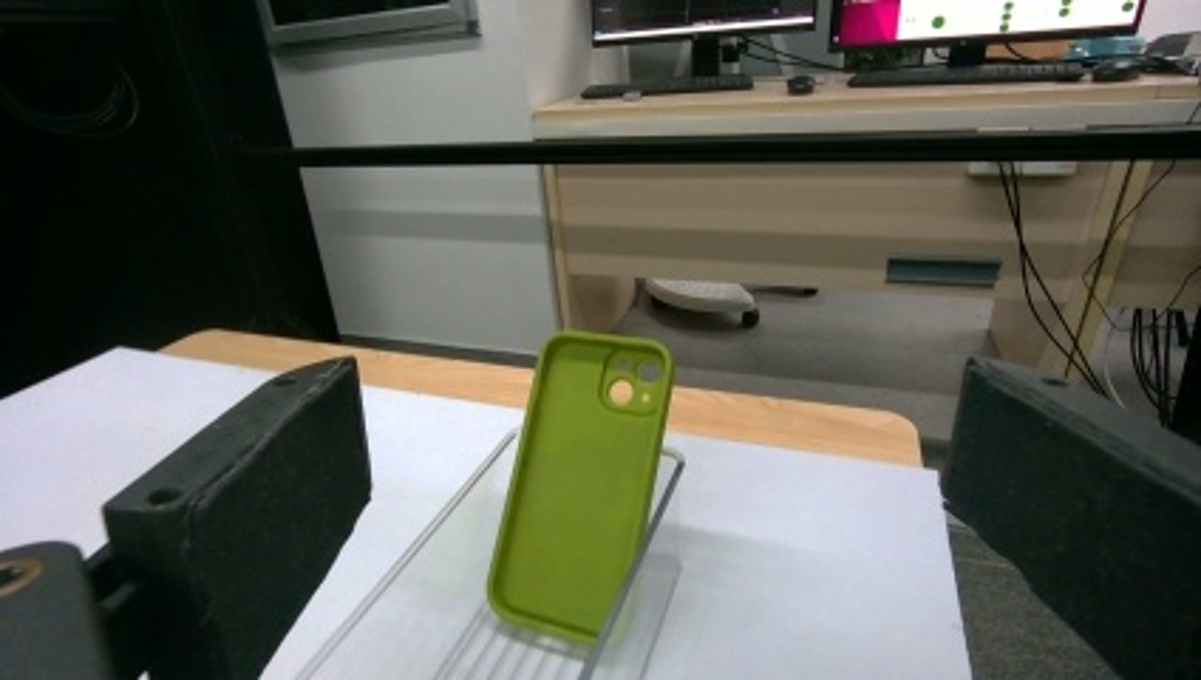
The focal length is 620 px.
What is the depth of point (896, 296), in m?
2.149
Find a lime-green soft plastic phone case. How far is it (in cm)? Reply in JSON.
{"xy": [582, 488], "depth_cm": 31.8}
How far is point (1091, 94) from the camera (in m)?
1.075
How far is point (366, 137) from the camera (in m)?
1.624
